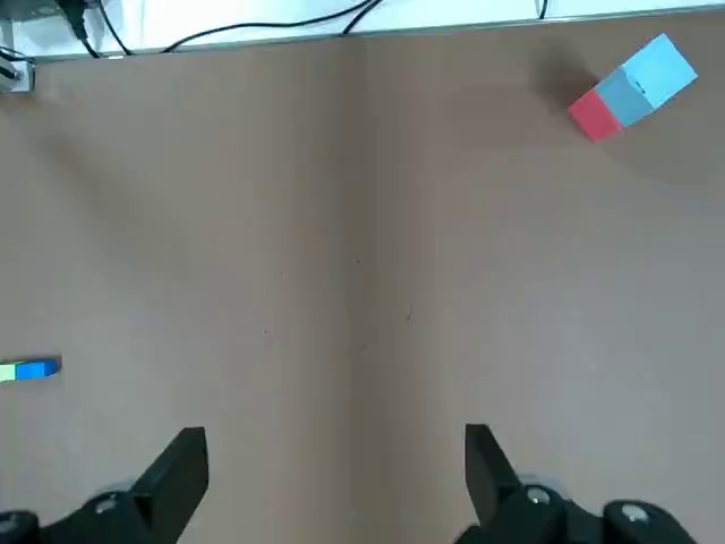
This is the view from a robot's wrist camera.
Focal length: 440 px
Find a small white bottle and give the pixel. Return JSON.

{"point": null}

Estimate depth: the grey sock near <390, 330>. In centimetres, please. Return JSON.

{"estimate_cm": null}

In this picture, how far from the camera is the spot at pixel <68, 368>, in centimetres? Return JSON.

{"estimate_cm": 59}

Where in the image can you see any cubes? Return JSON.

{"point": [30, 367]}

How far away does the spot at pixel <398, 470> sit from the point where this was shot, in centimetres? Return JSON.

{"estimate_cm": 57}

